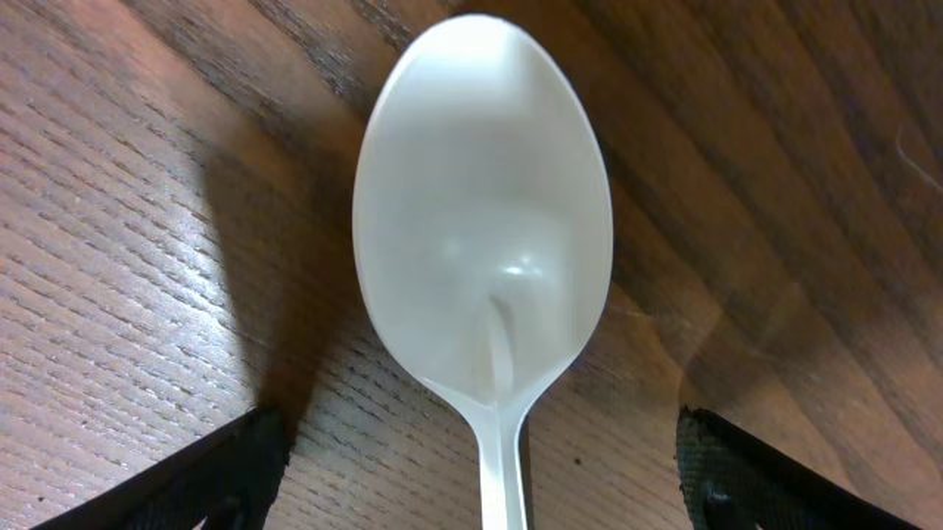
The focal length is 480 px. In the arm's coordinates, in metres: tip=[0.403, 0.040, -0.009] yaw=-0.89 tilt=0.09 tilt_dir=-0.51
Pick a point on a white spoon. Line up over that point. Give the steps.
White spoon: pixel (482, 208)
Where the gripper would land: (469, 434)
Gap right in the image ≈ 0.002 m
Gap up in the image ≈ 0.047 m
Image right, in the arm's axes = (cos(yaw), sin(yaw)) = (cos(-0.89), sin(-0.89)) = (0.629, -0.777)
Image up, in the arm's axes = (-sin(yaw), cos(yaw)) = (0.777, 0.629)
Move = gap right · image right + gap up · image up = 0.002 · (0.629, -0.777) + 0.047 · (0.777, 0.629) = (0.038, 0.028) m
New position = tip + move = (0.403, 0.040) + (0.038, 0.028) = (0.441, 0.068) m
Distance to move = √(0.038² + 0.028²) = 0.047 m
Already lined up (within 0.02 m)? 0.047 ≥ 0.02, so no
